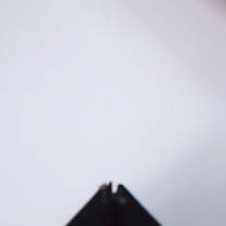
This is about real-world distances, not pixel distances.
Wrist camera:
| direct distance the point at [18, 140]–the point at [166, 146] | 110 mm |
| larger camera distance the point at [1, 13] or the point at [166, 146] | The point at [1, 13] |
| depth reading for the point at [18, 140] | 360 mm |
